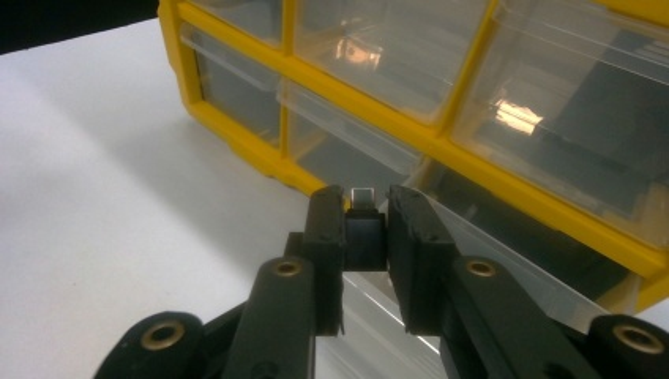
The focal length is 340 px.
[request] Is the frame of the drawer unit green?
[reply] No, it's yellow.
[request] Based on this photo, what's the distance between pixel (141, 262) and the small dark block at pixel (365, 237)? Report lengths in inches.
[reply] 8.9 inches
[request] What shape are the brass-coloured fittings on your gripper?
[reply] Round, like rings.
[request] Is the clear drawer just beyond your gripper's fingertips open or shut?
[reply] The drawer is pulled open.
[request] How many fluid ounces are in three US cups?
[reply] 24 fluid ounces.
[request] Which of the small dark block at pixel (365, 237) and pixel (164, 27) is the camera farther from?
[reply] pixel (164, 27)
